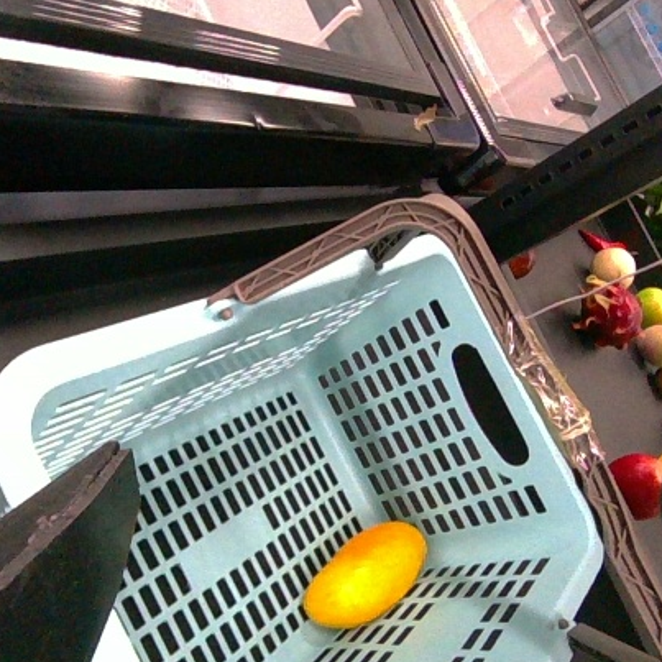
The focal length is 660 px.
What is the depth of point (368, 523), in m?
0.611
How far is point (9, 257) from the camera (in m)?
0.439
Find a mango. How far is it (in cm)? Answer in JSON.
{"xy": [368, 575], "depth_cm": 51.9}
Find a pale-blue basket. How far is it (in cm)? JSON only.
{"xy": [501, 505], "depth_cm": 54.8}
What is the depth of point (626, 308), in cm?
109.2
